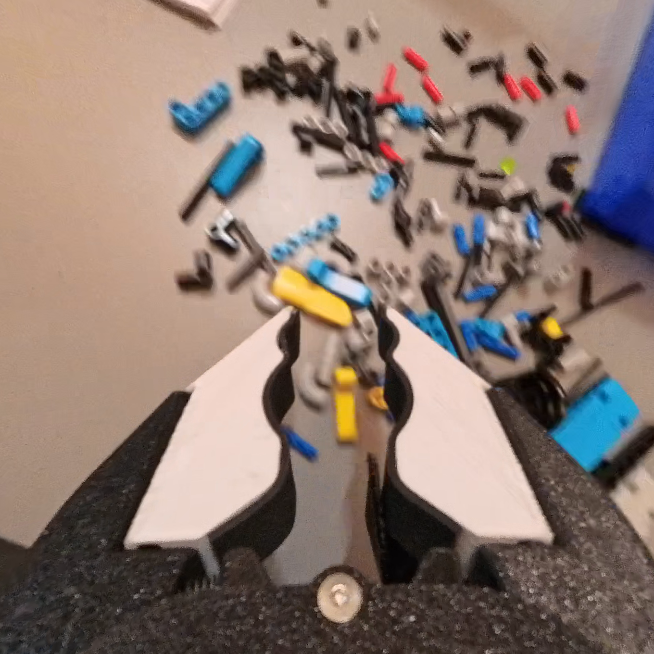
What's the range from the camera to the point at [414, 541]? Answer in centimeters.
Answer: I'd estimate 7.0 cm.
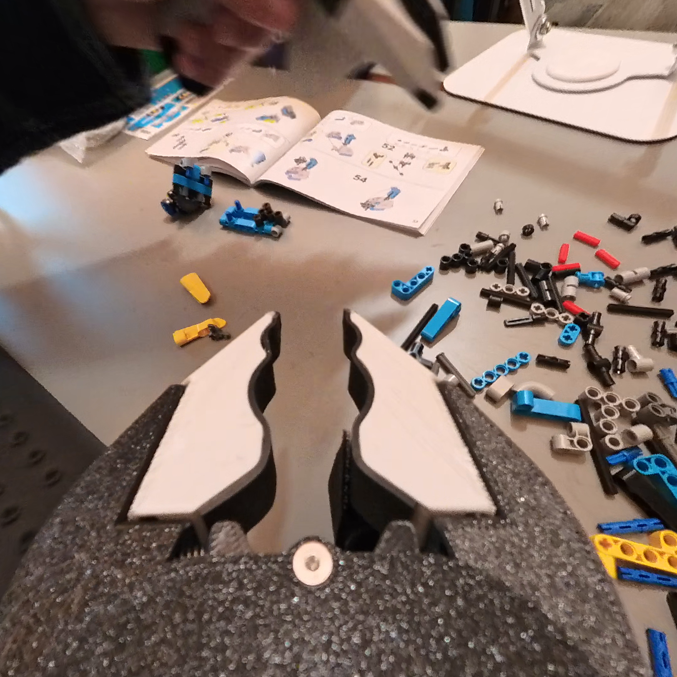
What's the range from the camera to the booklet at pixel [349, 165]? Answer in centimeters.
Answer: I'd estimate 32.8 cm.
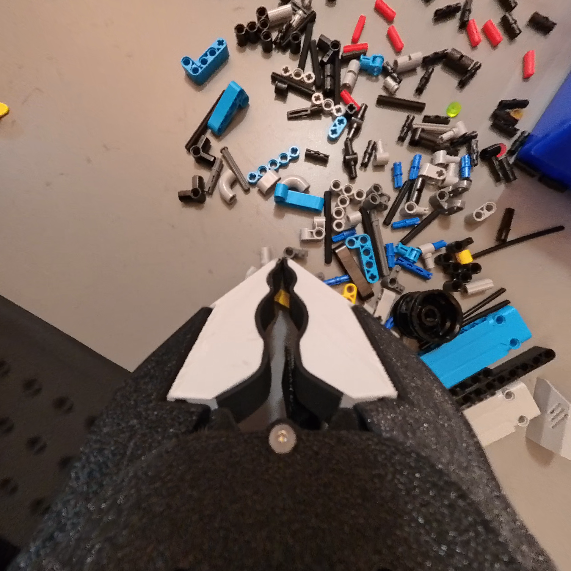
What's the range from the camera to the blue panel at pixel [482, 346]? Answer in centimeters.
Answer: I'd estimate 14.7 cm.
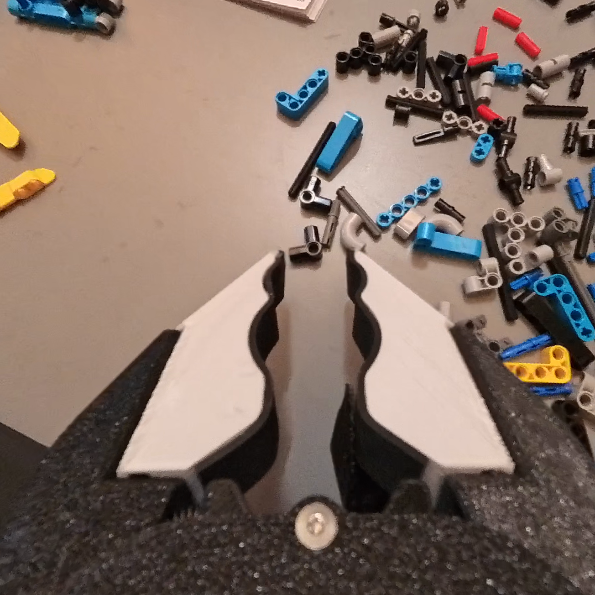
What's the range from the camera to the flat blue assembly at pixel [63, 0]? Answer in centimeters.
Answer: I'd estimate 21.4 cm.
